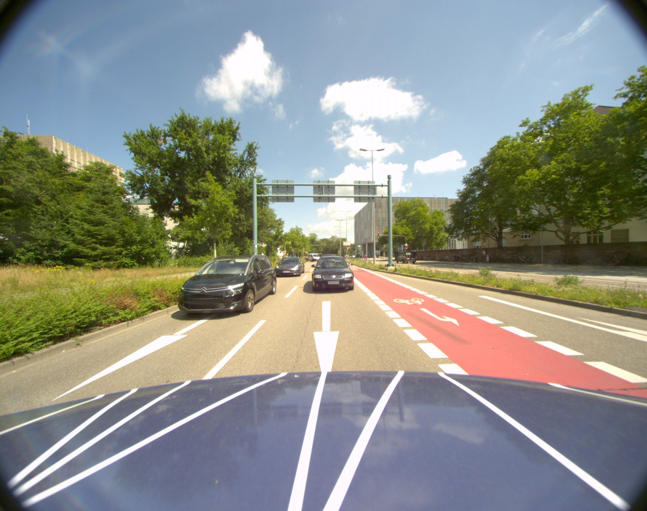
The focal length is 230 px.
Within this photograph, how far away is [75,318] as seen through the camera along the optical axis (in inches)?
171

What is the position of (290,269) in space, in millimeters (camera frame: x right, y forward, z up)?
(-2429, 15967, -814)

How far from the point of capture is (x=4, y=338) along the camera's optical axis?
134 inches

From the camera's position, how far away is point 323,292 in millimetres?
10008

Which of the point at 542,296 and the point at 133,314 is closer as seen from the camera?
the point at 133,314

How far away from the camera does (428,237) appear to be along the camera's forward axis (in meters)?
60.6

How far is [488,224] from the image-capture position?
32474 millimetres

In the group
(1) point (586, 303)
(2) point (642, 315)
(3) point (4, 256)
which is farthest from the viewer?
(3) point (4, 256)

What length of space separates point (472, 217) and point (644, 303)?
99.5 feet

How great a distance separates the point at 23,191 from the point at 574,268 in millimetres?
43626

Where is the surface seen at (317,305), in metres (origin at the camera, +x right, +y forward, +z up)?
(-0.26, 7.50, -1.56)

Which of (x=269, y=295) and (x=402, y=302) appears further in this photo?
(x=269, y=295)

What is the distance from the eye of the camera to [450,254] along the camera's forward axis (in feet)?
140

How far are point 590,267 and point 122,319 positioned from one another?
32753mm

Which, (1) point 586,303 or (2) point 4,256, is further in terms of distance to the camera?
(2) point 4,256

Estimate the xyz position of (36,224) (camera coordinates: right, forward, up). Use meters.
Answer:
(-20.32, 15.99, 2.36)

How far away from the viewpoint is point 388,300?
7889 millimetres

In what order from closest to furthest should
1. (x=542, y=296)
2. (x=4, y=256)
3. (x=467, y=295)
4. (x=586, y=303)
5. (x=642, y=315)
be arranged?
1. (x=642, y=315)
2. (x=586, y=303)
3. (x=542, y=296)
4. (x=467, y=295)
5. (x=4, y=256)

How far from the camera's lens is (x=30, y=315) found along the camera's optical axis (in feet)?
12.6

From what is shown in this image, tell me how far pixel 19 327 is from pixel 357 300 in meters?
7.42

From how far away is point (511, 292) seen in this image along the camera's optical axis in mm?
7654

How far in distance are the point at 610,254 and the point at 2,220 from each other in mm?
47913

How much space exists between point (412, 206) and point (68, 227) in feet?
193
